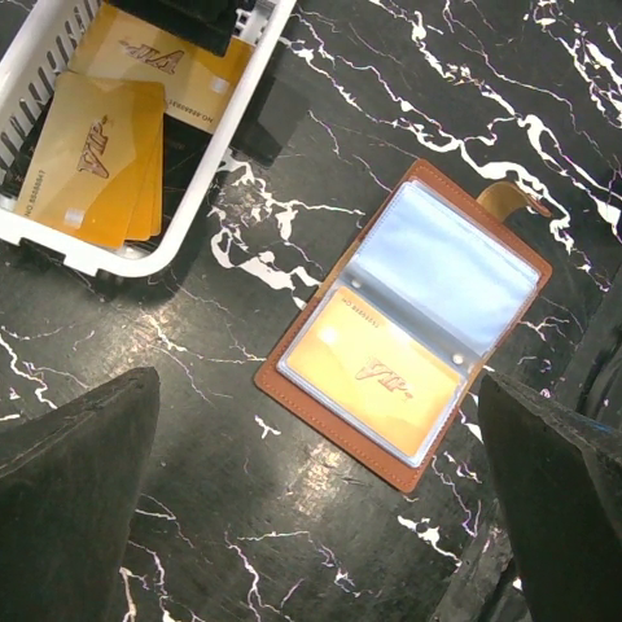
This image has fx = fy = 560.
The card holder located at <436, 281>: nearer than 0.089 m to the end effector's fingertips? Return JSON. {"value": false}
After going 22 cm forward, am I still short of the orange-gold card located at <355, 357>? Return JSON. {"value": false}
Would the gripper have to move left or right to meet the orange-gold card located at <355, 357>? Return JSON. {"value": "right"}
